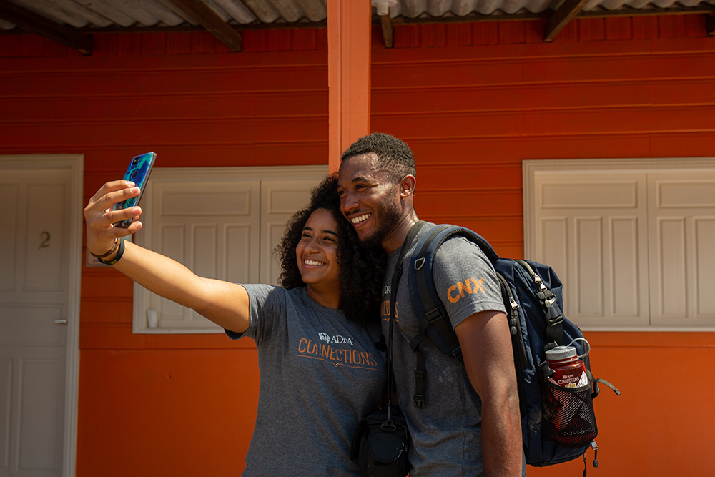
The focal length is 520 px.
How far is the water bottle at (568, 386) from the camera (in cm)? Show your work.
Endpoints: (561, 345), (571, 448)
True size ~ 30.7 cm
Apparent size = sqrt((571 - 561)**2 + (448 - 345)**2) = 103 px
Distance = focal length * true size / apparent size = 520 * 30.7 / 103 = 155.0 cm
